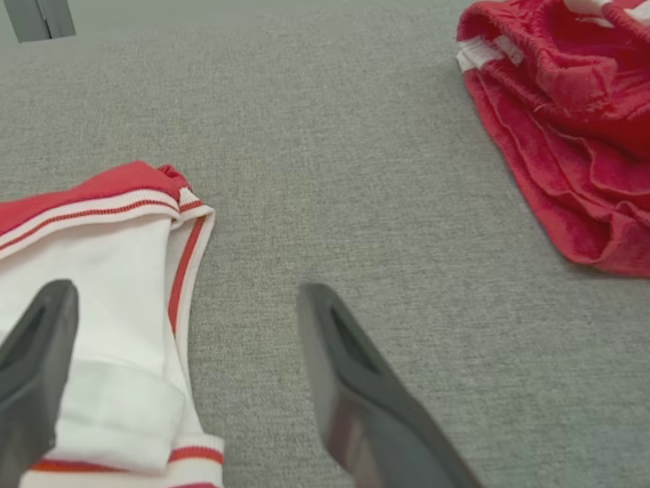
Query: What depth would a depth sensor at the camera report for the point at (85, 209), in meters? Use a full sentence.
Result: The point at (85, 209) has a depth from the camera of 0.19 meters.
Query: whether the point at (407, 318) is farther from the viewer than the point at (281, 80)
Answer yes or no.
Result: No
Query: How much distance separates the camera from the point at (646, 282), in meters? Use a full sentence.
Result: The distance from the camera to the point at (646, 282) comes out to 0.22 meters.
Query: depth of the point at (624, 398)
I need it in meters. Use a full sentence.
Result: The distance from the camera to the point at (624, 398) comes out to 0.19 meters.
